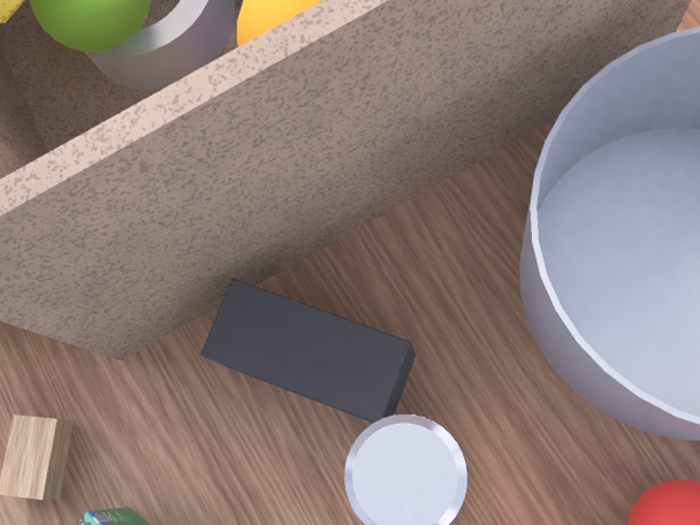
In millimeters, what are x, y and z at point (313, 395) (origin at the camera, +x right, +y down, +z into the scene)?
(-20, 73, 431)

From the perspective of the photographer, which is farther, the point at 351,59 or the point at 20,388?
the point at 20,388

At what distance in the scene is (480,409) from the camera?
47.0 cm

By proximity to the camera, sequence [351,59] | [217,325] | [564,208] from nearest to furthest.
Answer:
[351,59] → [217,325] → [564,208]

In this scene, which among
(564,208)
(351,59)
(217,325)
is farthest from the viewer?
(564,208)

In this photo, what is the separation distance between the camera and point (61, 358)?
514 millimetres

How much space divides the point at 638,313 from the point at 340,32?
0.268 meters

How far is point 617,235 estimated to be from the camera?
0.482m

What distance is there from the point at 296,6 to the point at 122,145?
0.137 m

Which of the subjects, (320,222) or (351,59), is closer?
(351,59)

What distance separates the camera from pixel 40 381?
51.2 centimetres

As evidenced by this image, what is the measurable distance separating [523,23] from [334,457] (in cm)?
26.8

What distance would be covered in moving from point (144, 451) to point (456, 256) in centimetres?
23.0

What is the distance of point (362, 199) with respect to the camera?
0.468m

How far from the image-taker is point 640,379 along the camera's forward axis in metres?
0.459

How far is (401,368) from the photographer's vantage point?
43.1 cm

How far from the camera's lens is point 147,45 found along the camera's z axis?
50.6 centimetres

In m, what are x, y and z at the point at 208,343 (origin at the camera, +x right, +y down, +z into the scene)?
(-0.080, 0.046, 0.446)

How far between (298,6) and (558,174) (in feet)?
0.630

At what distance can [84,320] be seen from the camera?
423 millimetres

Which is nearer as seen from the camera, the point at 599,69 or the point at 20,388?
the point at 599,69

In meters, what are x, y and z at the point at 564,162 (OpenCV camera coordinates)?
(0.128, -0.059, 0.472)

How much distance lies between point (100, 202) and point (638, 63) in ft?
0.898
